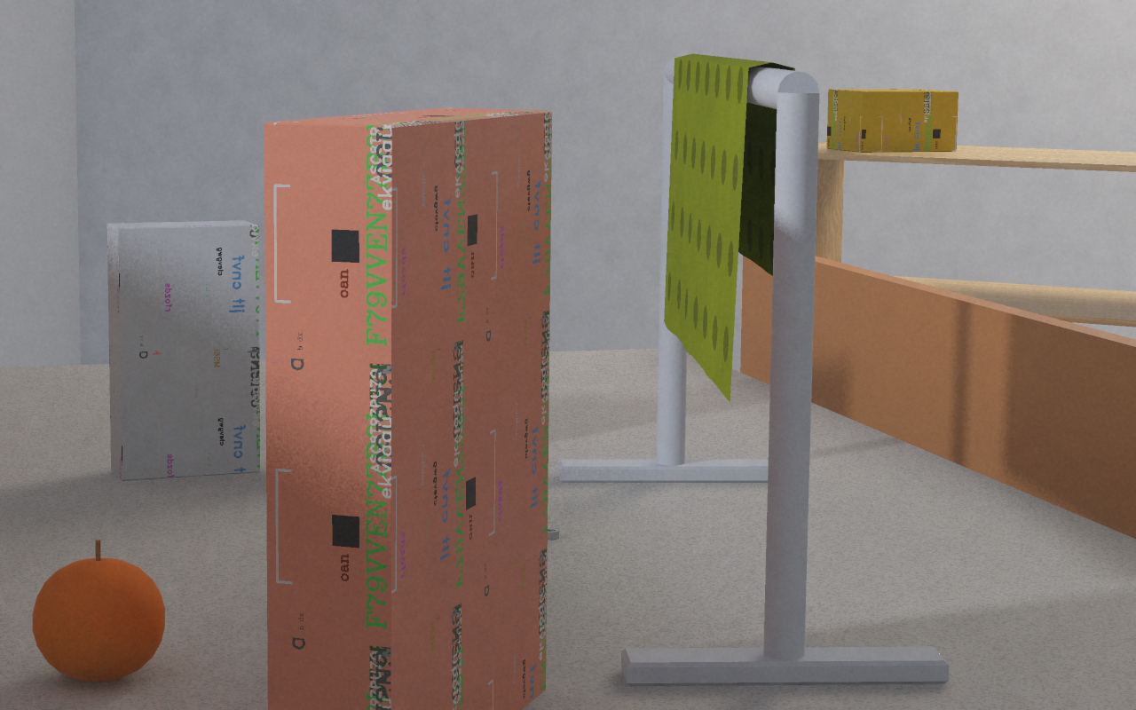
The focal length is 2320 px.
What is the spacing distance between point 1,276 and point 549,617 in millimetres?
4105

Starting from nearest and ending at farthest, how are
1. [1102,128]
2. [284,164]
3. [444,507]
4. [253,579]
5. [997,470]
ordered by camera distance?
[284,164] → [444,507] → [253,579] → [997,470] → [1102,128]

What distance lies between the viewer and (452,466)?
39.07 inches

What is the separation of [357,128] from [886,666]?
1.358 ft

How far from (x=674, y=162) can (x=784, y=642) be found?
1.515ft

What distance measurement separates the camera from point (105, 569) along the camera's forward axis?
1126 millimetres

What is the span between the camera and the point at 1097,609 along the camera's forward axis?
51.38 inches

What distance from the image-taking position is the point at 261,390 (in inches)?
80.48

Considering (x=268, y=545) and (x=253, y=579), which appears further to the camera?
(x=253, y=579)

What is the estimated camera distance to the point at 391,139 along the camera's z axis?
909 millimetres

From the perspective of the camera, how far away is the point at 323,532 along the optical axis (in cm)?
94.1

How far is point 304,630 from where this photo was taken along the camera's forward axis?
949 mm

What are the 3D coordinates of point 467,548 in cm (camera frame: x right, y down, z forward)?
(-4.4, 8.4, 101.6)

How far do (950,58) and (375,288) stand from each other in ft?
11.646

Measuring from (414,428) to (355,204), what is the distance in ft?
0.319

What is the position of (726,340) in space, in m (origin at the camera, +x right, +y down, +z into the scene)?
(0.085, -0.008, 1.247)

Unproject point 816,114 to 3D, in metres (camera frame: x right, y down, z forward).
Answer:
(0.119, -0.116, 1.115)

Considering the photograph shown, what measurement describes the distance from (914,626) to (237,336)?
596 millimetres

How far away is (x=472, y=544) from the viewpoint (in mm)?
1022

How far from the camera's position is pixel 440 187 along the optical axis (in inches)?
37.86

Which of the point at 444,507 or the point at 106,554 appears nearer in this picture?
the point at 444,507

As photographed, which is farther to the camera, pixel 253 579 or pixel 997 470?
pixel 997 470

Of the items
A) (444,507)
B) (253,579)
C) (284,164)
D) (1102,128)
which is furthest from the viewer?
(1102,128)
